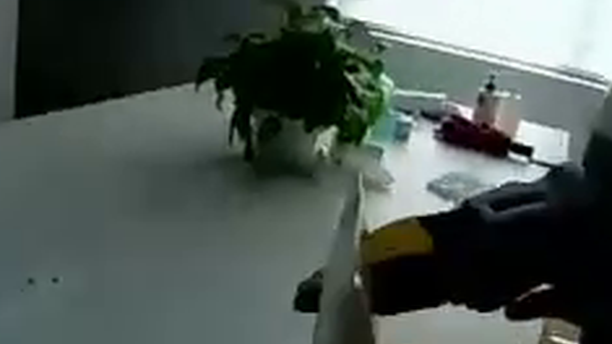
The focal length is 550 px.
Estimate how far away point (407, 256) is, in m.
0.179
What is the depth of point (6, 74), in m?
2.838
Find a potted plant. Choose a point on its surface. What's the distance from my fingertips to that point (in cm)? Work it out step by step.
Where the fingertips would meet: pixel (312, 316), depth: about 12.4 cm
Potted plant: pixel (298, 79), depth: about 110.0 cm
Forward = object depth - fingertip depth = 110.0 - 12.4 = 97.6 cm
Right of the fingertips: about -4.7 cm
Down from the fingertips: about -10.0 cm
Total distance = sqrt(forward^2 + right^2 + down^2) = sqrt(97.6^2 + (-4.7)^2 + (-10.0)^2) = 98.2 cm
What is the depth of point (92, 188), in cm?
92.7
